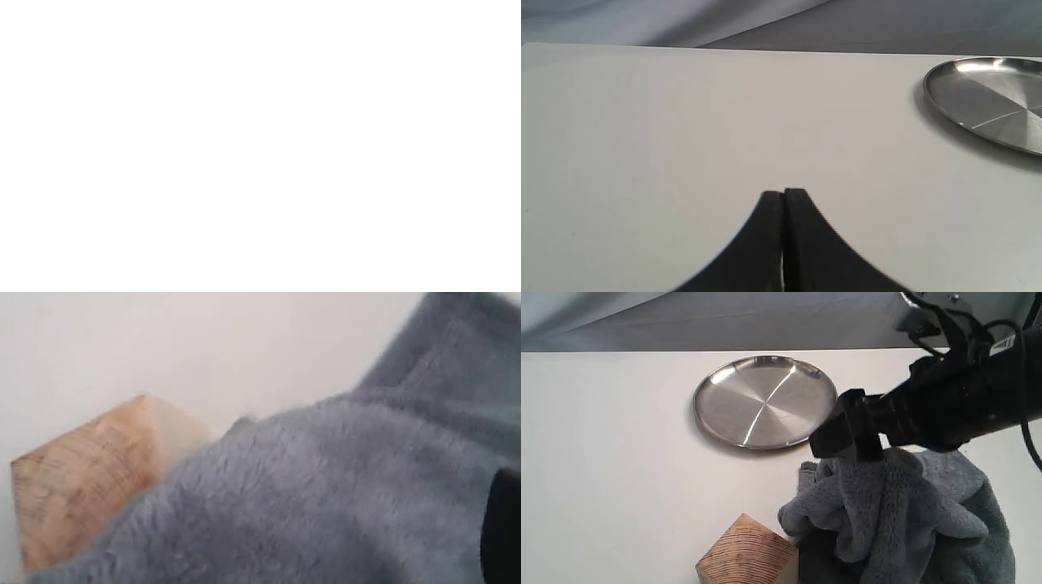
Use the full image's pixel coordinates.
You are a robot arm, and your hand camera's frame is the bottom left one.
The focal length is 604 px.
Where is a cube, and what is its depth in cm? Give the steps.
Location: (79, 475)
Edge pixels: (17, 520), (204, 424)
Apparent span = sqrt((204 - 17)**2 + (520 - 424)**2) = 210 px
Physical span ~ 10.8 cm
Distance = focal length * physical span / apparent span = 604 * 10.8 / 210 = 31.1 cm
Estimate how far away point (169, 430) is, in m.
0.29
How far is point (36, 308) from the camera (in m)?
0.43
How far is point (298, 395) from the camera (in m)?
0.34
